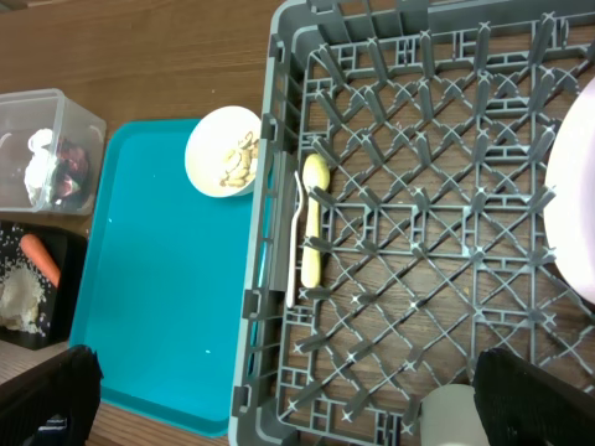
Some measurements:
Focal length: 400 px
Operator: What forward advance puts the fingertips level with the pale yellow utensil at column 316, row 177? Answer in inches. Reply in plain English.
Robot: To be level with the pale yellow utensil at column 316, row 177, the gripper must still advance 14.7 inches.
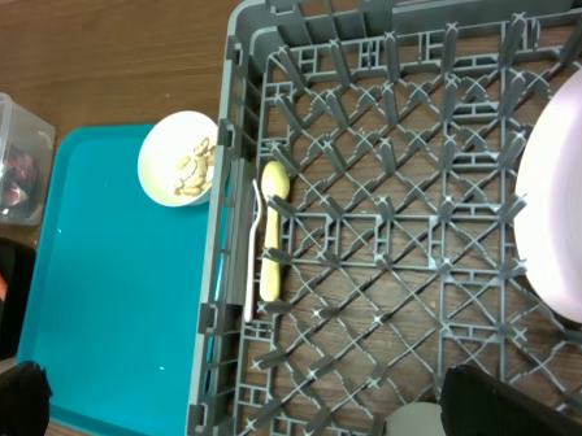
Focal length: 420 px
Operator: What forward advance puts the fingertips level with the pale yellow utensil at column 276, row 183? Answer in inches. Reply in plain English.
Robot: To be level with the pale yellow utensil at column 276, row 183, the gripper must still advance 14.8 inches.
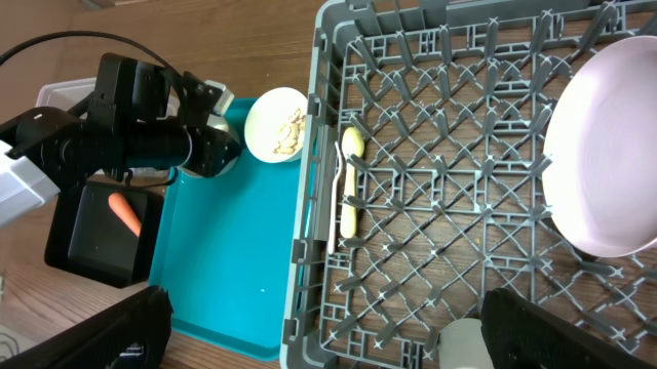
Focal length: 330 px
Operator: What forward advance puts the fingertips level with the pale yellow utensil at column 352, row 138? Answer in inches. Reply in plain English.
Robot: To be level with the pale yellow utensil at column 352, row 138, the gripper must still advance 14.9 inches.
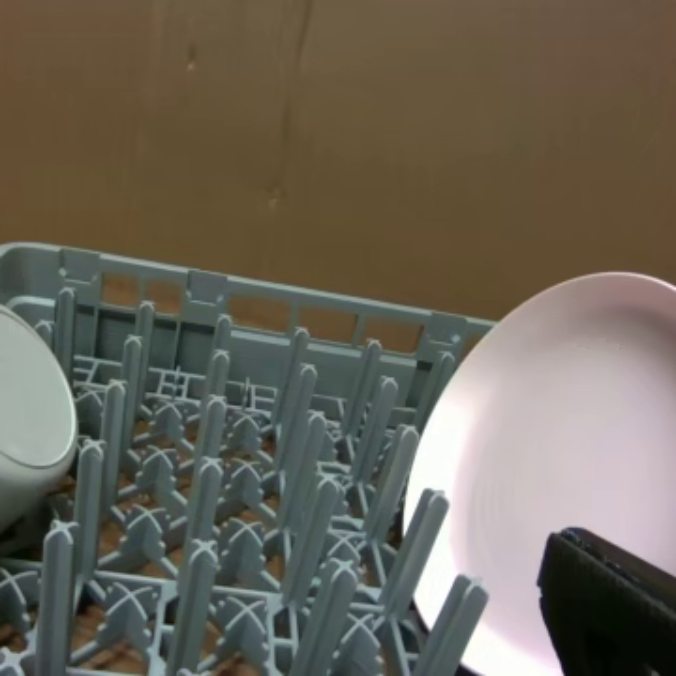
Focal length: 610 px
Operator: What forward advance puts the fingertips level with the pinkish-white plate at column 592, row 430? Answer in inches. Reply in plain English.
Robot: To be level with the pinkish-white plate at column 592, row 430, the gripper must still advance 6.7 inches.
